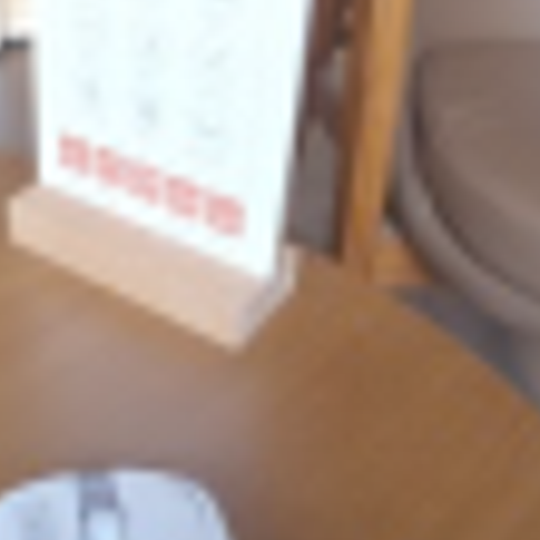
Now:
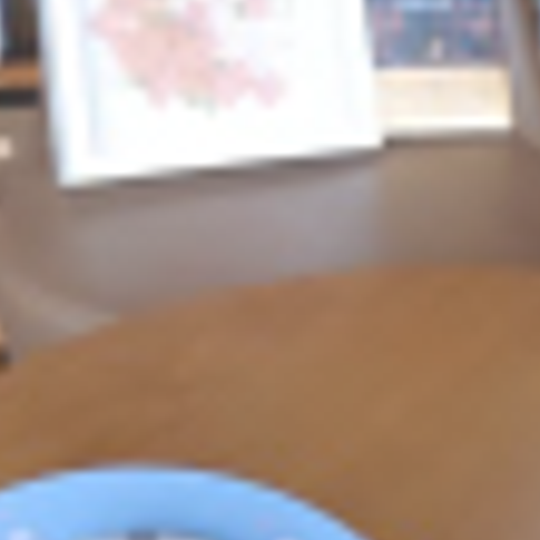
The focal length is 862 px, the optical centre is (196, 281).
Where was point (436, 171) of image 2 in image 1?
hidden
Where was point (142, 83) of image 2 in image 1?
out of view
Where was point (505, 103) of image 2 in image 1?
hidden
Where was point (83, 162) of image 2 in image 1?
out of view
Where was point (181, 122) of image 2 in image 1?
out of view
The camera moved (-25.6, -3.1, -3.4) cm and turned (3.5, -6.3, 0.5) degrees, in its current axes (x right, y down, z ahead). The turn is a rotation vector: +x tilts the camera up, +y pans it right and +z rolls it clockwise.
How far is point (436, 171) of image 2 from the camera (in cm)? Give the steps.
Same point in image 1: hidden, so can't triangulate
Depth by eye: about 72.1 cm
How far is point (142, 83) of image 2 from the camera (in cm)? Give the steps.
Same point in image 1: out of view, so can't triangulate
Depth by eye: about 69.5 cm
